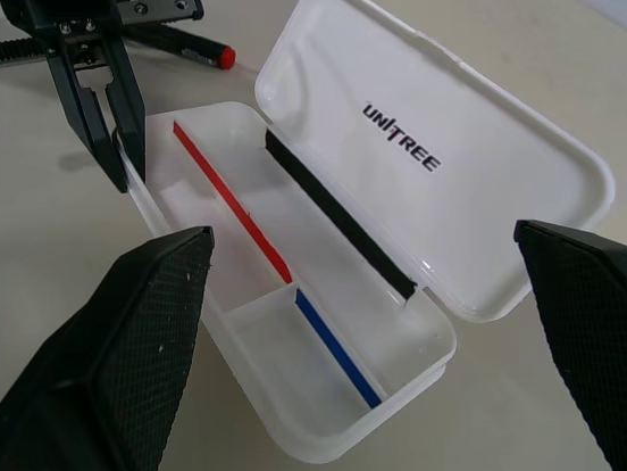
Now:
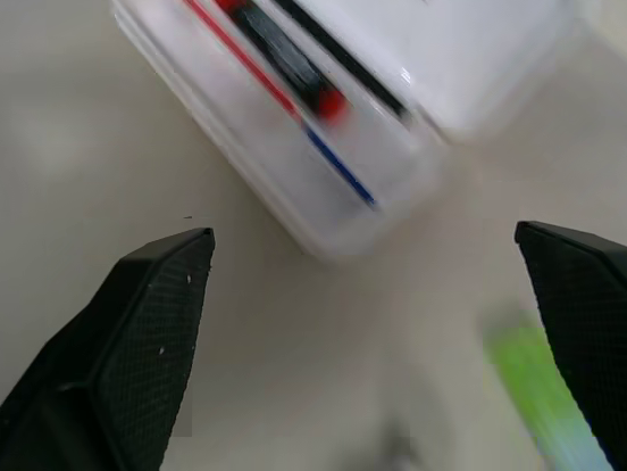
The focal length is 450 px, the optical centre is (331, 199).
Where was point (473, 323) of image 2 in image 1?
out of view
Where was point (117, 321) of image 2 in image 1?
on the gripper
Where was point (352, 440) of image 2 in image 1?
out of view
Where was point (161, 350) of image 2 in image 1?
on the gripper
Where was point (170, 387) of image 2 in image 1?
on the gripper
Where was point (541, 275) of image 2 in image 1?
on the gripper
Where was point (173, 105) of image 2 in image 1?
hidden
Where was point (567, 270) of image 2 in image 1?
on the gripper
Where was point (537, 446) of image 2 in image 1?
out of view
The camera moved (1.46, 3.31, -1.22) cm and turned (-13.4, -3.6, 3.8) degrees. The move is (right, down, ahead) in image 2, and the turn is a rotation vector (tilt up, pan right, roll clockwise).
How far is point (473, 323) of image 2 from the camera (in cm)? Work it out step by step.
Match in image 1: out of view, so can't triangulate
Depth ≈ 19.2 cm
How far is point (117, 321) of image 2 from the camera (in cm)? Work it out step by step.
Match in image 1: it moves with the camera, so can't triangulate
Depth ≈ 6.2 cm
